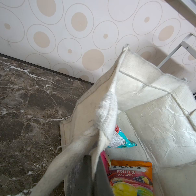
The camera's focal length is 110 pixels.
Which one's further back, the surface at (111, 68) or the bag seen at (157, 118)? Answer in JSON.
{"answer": "bag seen at (157, 118)"}
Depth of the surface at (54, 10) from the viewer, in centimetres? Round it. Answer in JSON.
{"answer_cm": 36}
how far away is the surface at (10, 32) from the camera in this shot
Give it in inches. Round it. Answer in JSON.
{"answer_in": 15}
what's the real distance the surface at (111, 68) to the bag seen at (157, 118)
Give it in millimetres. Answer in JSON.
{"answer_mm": 187}
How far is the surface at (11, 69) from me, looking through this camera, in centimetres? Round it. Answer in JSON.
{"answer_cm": 38}
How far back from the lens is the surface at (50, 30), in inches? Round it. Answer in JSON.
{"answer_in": 16}
